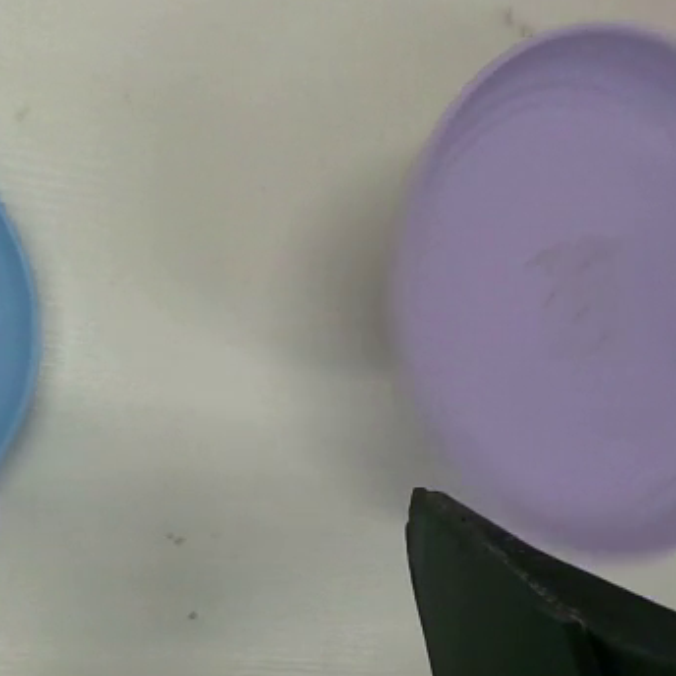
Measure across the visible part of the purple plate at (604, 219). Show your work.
Physical size ≈ 19.1 cm
Edges: (574, 549), (631, 28)
Size in pixels = √((631 − 574)² + (549 − 28)²) = 524 px
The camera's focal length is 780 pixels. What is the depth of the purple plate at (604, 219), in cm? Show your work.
Depth = focal length × physical size ÷ size in pixels = 780 × 19.1 ÷ 524 = 28.4 cm
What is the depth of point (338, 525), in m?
0.401
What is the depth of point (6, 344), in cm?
33.8
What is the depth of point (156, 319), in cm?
37.1
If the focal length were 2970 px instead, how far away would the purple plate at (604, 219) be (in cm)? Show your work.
Depth = focal length × physical size ÷ size in pixels = 2970 × 19.1 ÷ 524 = 108.3 cm
